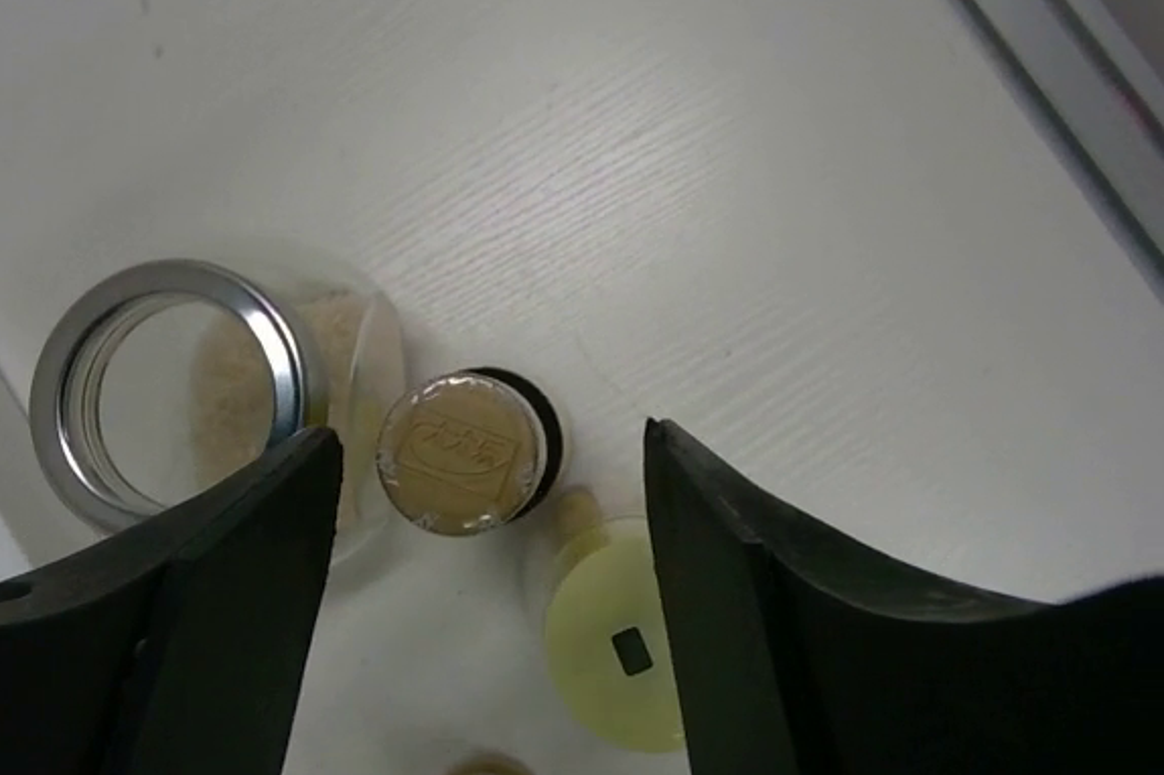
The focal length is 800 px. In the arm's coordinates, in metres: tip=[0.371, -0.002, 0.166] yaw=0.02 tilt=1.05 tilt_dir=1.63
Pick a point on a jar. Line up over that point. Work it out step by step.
Jar: at (183, 366)
Where the gripper would land: (490, 440)
Error right in the picture ≈ -0.128 m
Error up in the picture ≈ 0.035 m
Picture right, in the arm's axes = (cos(yaw), sin(yaw)) = (cos(0.02), sin(0.02)) = (1.000, 0.020)
Picture up, in the arm's axes = (-sin(yaw), cos(yaw)) = (-0.020, 1.000)
Move = error right * picture right + error up * picture up = -0.128 * (1.000, 0.020) + 0.035 * (-0.020, 1.000) = (-0.129, 0.032) m
Goal = tip + move = (0.371, -0.002) + (-0.129, 0.032) = (0.242, 0.030) m
Distance to move = sqrt((-0.129)^2 + 0.032^2) = 0.133 m
Lined up to begin with (within 0.02 m)? 0.133 >= 0.02, so no
